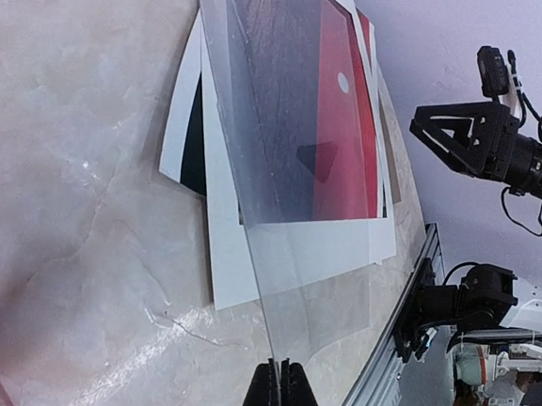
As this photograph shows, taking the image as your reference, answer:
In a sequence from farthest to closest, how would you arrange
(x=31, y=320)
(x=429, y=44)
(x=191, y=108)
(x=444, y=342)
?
(x=444, y=342) → (x=429, y=44) → (x=191, y=108) → (x=31, y=320)

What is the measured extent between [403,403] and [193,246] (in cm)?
42.2

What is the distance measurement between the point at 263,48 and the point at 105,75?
0.482 ft

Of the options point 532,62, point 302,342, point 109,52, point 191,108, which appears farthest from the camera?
point 532,62

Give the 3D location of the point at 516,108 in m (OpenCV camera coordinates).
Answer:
(0.247, -0.098, 0.264)

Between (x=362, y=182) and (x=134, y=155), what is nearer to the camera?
(x=134, y=155)

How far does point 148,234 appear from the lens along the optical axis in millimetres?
167

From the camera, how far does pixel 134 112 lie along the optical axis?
168mm

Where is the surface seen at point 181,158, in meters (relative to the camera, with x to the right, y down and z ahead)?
(-0.052, -0.026, 0.187)

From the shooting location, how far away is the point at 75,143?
14.2 cm

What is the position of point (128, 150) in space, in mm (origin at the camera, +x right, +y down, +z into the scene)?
(-75, -28, 164)

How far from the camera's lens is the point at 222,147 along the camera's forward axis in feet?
0.696

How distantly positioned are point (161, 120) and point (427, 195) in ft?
1.850

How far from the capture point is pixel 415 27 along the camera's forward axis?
0.498 m

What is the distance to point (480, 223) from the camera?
0.570 metres

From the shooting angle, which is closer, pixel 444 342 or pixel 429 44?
pixel 429 44

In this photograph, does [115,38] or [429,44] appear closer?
[115,38]

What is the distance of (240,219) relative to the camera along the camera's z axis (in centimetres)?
21.5

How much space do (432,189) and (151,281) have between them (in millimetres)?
575

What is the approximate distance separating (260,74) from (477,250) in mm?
595

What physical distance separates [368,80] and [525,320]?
0.413 m

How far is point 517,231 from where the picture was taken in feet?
1.747

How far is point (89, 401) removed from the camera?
12.4 centimetres
